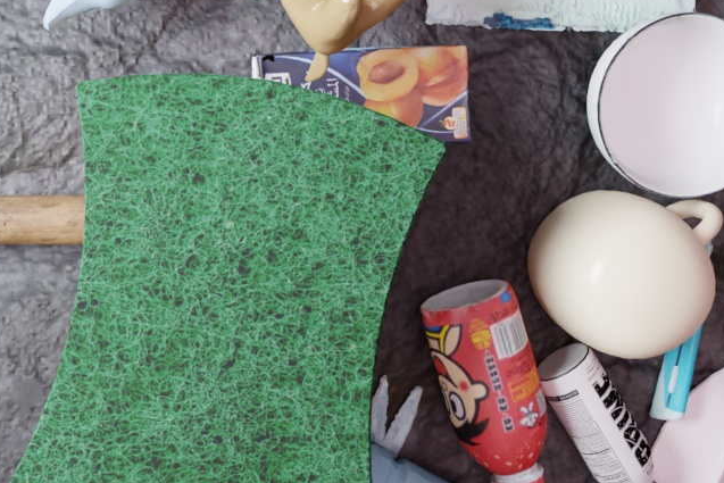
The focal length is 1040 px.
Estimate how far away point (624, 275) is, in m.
0.590
